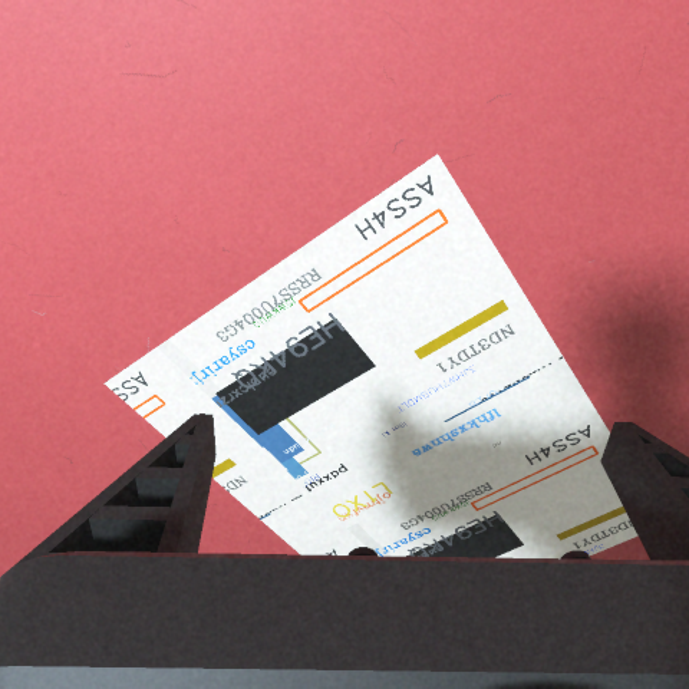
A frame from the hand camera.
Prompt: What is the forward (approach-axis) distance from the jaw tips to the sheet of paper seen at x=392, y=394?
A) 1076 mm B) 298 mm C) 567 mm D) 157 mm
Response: D

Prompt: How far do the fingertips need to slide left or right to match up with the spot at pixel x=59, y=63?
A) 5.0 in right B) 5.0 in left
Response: B

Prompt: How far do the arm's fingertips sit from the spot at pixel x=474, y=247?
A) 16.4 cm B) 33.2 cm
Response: A

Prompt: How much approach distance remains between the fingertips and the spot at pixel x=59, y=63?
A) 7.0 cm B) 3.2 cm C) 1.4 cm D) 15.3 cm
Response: D

